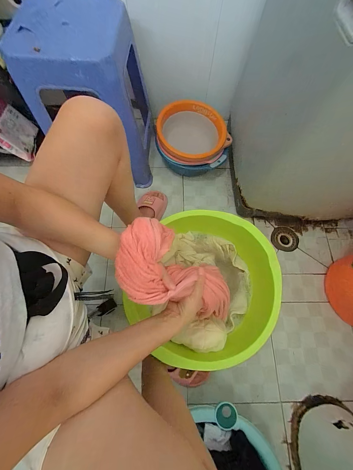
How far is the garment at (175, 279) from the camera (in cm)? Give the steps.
Opposite edges: (115, 261), (228, 287)
Physical size: about 25.1 cm
Apparent size = sqrt((228 - 115)^2 + (287 - 261)^2) = 116 px
Focal length: about 190 px
Depth = focal length * physical size / apparent size = 190 * 25.1 / 116 = 41.1 cm
